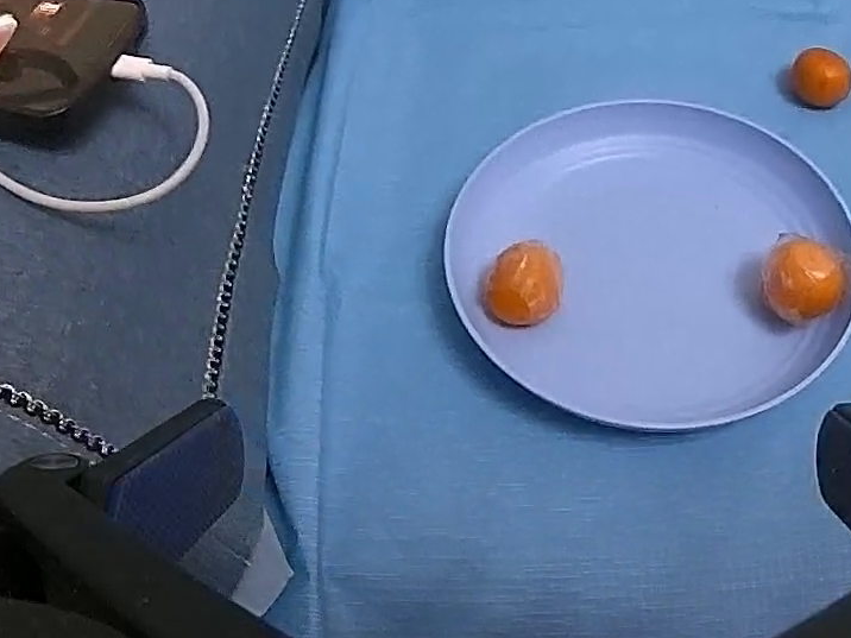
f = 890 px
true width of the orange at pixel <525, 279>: 35 millimetres
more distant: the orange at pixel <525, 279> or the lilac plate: the lilac plate
